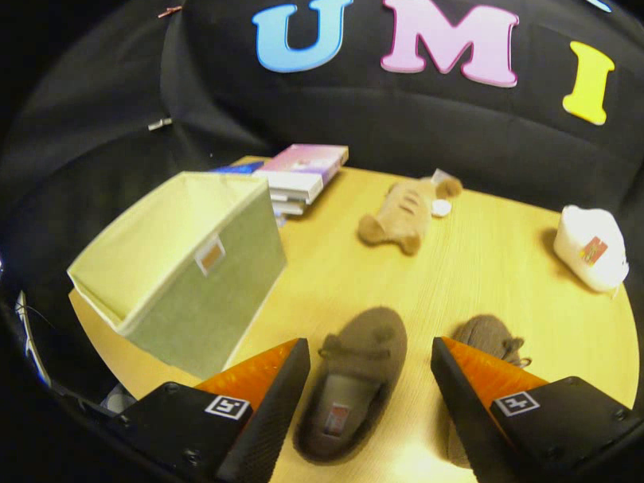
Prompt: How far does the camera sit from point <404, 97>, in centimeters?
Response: Estimated at 56.3 cm.

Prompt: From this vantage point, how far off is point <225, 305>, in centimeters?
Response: Roughly 29.6 cm.

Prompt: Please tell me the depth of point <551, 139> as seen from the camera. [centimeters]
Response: It's roughly 44.2 cm from the lens.

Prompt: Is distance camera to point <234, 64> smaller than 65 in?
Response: Yes

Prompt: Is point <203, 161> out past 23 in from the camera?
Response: Yes

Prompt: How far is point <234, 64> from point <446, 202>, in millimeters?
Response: The distance is about 872 mm.

